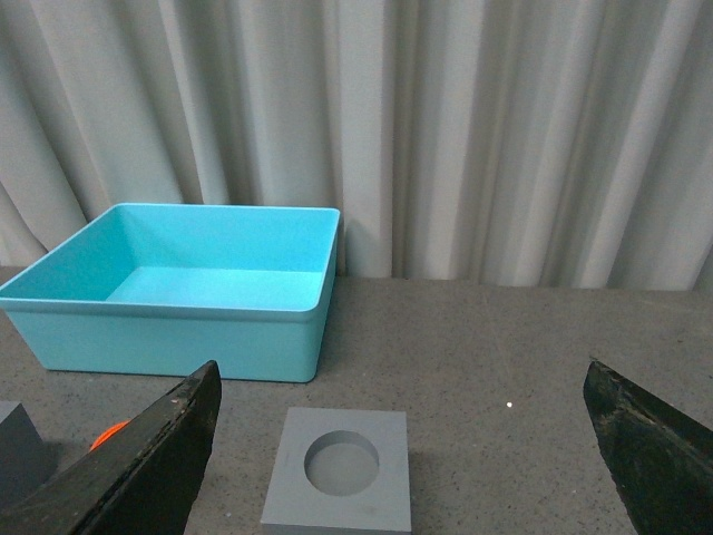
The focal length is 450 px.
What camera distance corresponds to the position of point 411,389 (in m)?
0.45

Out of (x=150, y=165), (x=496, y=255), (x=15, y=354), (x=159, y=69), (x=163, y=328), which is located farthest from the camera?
(x=496, y=255)

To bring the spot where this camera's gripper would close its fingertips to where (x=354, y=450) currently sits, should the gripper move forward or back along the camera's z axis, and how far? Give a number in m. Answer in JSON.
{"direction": "forward", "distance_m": 0.214}

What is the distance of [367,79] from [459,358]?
0.34 m

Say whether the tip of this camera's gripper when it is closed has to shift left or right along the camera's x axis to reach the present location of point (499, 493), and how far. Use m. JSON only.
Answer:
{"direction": "right", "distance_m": 0.107}

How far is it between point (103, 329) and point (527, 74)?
0.55 metres

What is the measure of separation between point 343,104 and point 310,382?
0.33 meters

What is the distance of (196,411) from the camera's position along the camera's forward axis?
0.278ft

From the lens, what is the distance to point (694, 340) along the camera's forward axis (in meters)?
0.52

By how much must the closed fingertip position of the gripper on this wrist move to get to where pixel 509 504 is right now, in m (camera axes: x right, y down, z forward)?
(0.113, 0.160, 0.247)

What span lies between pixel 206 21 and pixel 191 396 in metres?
0.57

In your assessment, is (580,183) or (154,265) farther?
(154,265)

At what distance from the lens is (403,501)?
27.1 centimetres

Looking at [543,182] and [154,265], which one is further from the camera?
[154,265]

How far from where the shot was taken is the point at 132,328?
1.397ft

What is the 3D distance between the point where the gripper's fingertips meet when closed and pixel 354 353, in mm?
408

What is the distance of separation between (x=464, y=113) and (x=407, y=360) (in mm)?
300

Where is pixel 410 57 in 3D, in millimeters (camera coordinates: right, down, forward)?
(63, -256, 524)

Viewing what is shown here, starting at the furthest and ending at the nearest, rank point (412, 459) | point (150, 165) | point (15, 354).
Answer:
point (150, 165) > point (15, 354) > point (412, 459)

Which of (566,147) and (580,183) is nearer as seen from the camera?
(566,147)

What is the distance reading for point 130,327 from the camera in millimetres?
425

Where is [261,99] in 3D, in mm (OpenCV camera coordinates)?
(-117, -211, 539)

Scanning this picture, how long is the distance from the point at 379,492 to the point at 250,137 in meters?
0.47

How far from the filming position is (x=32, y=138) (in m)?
0.57

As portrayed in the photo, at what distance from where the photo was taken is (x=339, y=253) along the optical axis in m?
0.64

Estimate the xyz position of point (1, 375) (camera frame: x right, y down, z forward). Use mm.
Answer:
(-382, 110, 472)

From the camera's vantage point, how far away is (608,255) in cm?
60.3
